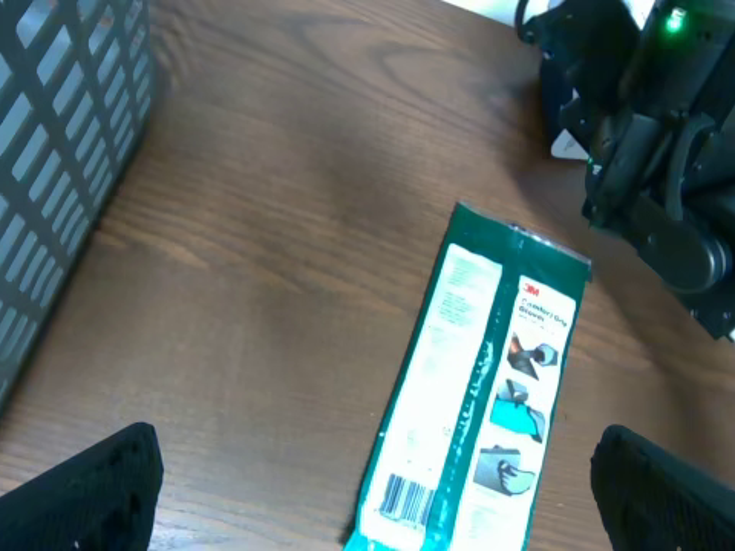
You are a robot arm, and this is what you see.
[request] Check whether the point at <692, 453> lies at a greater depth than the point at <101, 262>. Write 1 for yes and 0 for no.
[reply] 1
